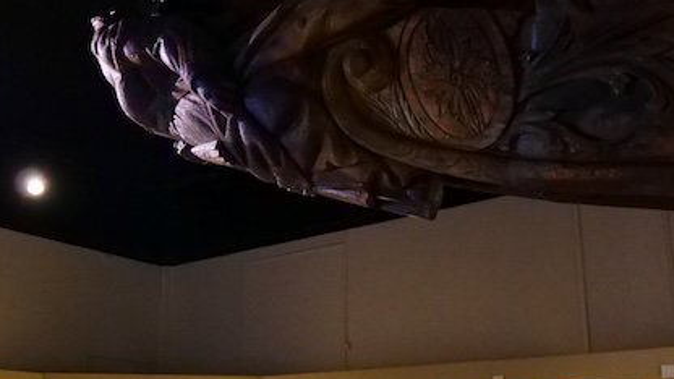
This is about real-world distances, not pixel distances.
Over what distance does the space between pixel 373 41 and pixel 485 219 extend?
5992mm

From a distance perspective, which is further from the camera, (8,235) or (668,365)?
(8,235)

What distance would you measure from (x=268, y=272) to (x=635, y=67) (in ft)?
24.1

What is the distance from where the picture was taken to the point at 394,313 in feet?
22.8

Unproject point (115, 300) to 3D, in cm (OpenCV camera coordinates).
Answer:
(-237, 120, 801)

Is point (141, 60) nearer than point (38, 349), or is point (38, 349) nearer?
point (141, 60)

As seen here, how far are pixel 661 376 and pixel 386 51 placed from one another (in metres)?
4.72

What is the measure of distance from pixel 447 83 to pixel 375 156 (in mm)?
100

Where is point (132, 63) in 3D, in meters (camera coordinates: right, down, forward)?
(-0.25, -0.15, 0.96)

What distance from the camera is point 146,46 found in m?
0.92

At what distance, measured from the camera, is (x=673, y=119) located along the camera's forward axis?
0.63 metres

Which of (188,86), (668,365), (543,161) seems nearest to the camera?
(543,161)

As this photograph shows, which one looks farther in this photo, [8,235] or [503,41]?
[8,235]

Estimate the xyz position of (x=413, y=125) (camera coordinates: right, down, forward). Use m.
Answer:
(0.07, -0.06, 0.76)

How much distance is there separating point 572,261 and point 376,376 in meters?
1.80

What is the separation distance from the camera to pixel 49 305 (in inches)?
289

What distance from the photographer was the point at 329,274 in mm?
7441

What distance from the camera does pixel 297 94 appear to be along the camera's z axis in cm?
80

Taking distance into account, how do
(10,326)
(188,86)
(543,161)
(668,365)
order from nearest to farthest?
(543,161)
(188,86)
(668,365)
(10,326)

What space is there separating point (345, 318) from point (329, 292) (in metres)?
0.32

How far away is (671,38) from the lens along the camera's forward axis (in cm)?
66

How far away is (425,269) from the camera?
22.5 feet

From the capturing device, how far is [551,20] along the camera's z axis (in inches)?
28.3
